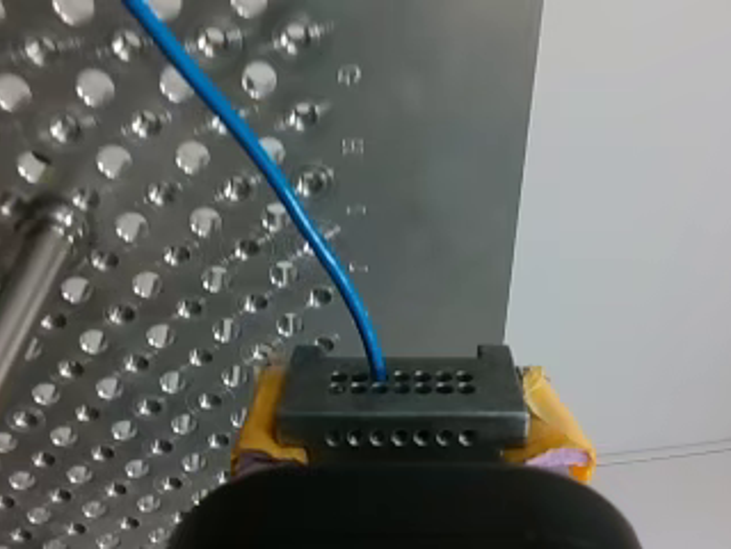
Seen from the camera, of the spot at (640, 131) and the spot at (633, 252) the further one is the spot at (633, 252).
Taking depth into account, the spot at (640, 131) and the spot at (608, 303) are 30.9 cm apart.
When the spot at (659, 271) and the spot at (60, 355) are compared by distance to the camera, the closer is the spot at (60, 355).
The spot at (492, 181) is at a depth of 19.9 cm.
